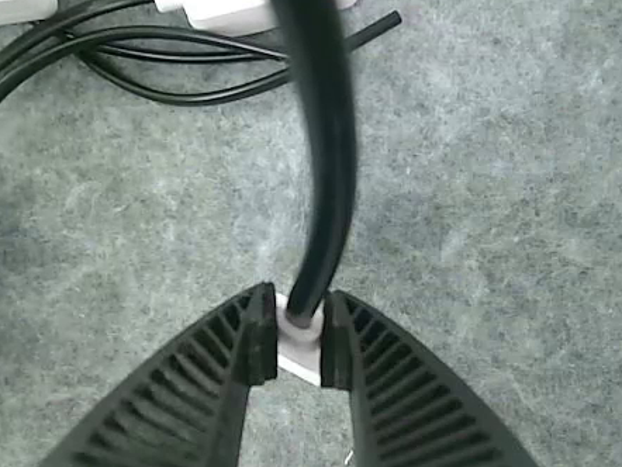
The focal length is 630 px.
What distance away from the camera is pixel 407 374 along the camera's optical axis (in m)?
0.105

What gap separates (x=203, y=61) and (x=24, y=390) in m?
0.107

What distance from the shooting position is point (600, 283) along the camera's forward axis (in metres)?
0.171

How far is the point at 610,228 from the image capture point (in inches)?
6.77

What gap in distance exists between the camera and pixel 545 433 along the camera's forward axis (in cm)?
17.0

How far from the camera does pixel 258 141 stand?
18.6 centimetres

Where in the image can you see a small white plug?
[294, 346]

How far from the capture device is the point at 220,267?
184mm

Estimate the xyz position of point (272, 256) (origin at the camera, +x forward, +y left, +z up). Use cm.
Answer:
(18.2, 1.1, -0.7)

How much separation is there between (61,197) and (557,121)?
0.146 metres

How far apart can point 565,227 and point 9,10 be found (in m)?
0.162

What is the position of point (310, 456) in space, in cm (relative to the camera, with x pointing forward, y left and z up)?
(17.6, 0.0, -6.1)

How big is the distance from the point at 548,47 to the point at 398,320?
0.090 m

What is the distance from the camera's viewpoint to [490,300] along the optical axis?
17.4cm

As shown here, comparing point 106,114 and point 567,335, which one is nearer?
point 567,335

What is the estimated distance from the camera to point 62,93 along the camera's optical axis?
7.65 inches
